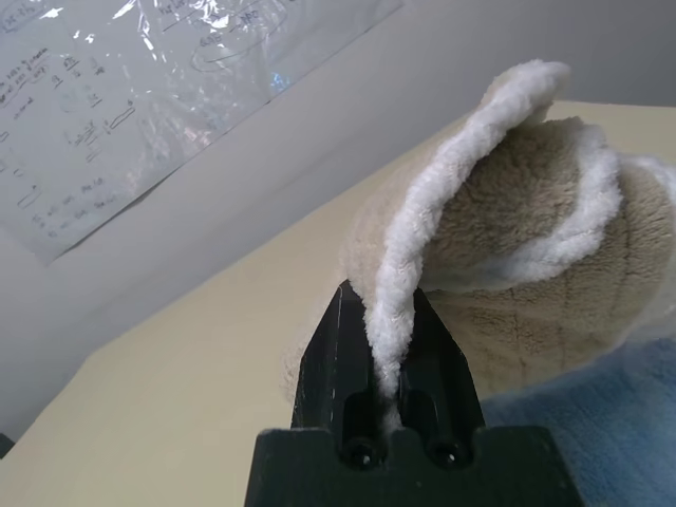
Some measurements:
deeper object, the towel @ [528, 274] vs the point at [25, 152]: the point at [25, 152]
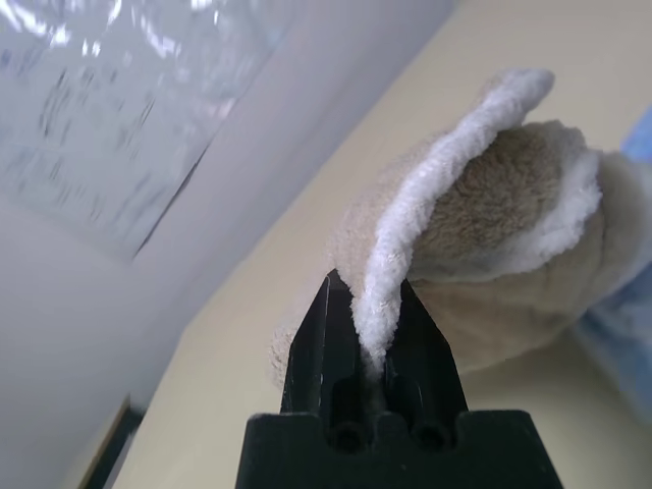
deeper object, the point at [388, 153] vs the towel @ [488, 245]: the point at [388, 153]
